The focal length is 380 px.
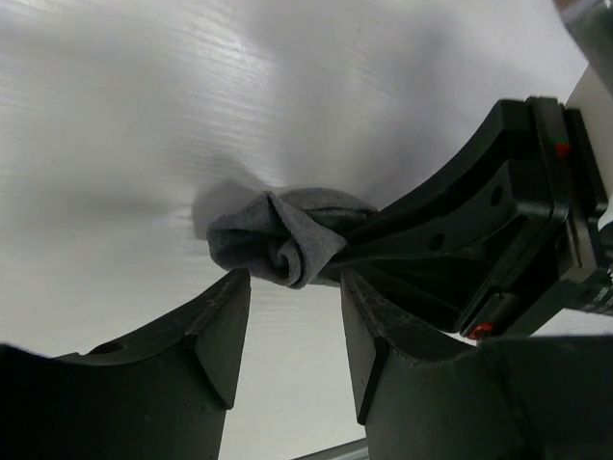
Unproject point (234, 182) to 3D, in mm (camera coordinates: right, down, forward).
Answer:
(-35, -23, 183)

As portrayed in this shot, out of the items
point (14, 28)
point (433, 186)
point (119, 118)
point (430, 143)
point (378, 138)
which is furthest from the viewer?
point (430, 143)

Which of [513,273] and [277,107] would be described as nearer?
[513,273]

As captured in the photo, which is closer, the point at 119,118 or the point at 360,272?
the point at 119,118

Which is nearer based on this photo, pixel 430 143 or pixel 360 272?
pixel 360 272

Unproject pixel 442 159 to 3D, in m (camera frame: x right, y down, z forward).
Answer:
(0.090, -0.046, 0.247)

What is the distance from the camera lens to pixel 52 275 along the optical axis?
0.160 meters

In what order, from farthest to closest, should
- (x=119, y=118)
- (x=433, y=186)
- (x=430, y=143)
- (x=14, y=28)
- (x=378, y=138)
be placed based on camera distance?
(x=430, y=143) → (x=378, y=138) → (x=433, y=186) → (x=119, y=118) → (x=14, y=28)

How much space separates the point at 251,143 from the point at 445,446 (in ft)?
0.502

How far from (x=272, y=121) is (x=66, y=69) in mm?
83

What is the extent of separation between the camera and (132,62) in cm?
14.3

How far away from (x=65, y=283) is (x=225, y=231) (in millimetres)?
72

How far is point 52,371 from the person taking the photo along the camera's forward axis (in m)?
0.042

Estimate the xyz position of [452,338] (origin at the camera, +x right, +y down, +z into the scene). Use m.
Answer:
(0.031, 0.023, 0.078)

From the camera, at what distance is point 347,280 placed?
131 mm

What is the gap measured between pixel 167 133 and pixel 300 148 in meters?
0.065

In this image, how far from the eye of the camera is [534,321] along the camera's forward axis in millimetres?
152

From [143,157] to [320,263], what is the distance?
0.092m

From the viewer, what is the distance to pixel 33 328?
0.540 ft

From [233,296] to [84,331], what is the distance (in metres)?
0.099

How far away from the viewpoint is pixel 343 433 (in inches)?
12.73

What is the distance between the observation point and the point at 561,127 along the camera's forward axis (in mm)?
132

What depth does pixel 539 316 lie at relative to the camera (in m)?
0.148
